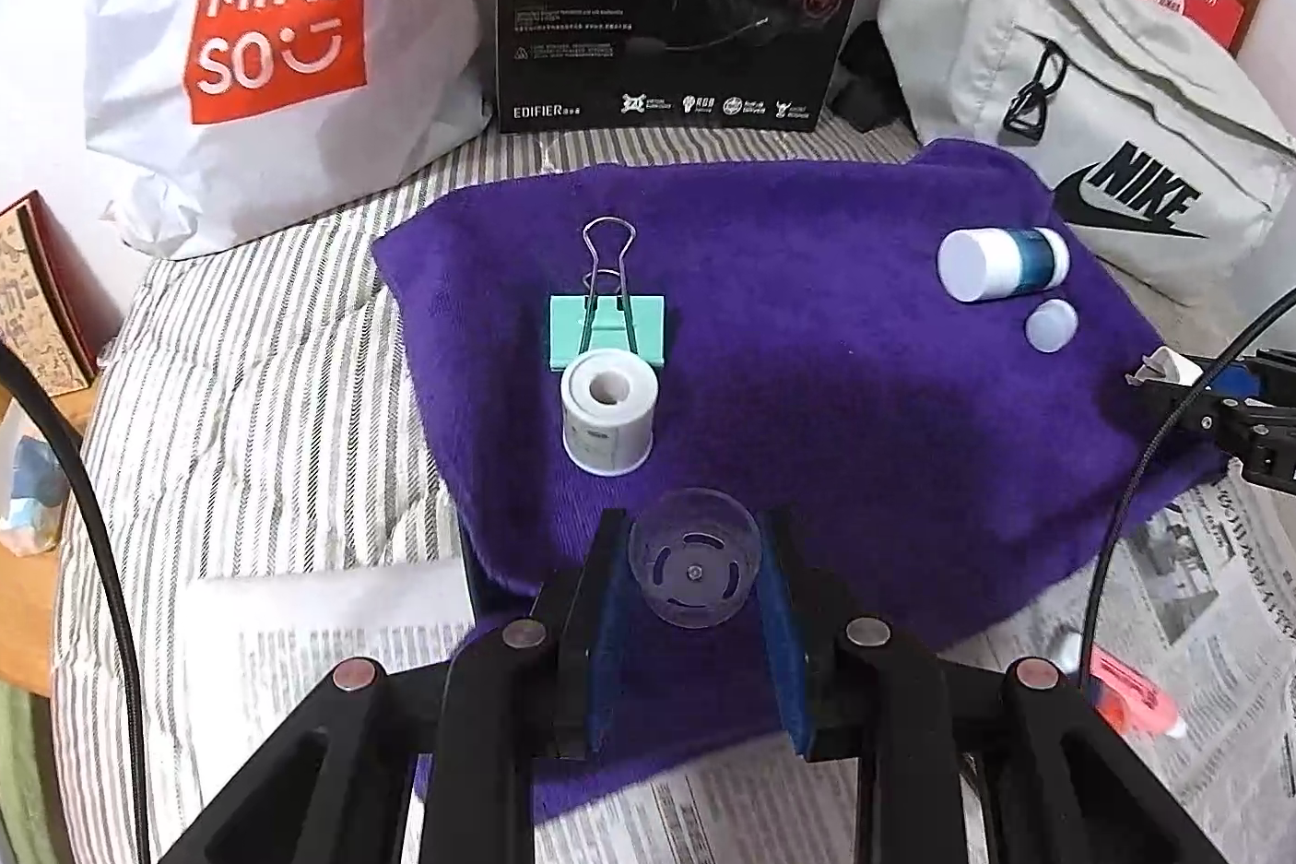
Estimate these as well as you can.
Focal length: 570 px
Question: The white tape roll stays put; if you carried the beige Nike pouch there, would you move it right or left across the image?
Answer: Left.

Question: To get to the white tape roll, must the purple towel seen at (949,467) move right or left in the picture?
Answer: Left.

Question: With fingers that open to 61 mm, is the white tape roll narrow enough for the gripper to close around it?
Answer: Yes.

Question: What is the depth of the beige Nike pouch relative to the white tape roll, as seen from the camera: farther or closer?
Answer: Farther.

Question: Is the purple towel seen at (949,467) located up or down from the beige Nike pouch, as seen in the picture?
Answer: Down.

Question: quick one: in the image, would the white tape roll go down or up to get to the beige Nike pouch?
Answer: Up.

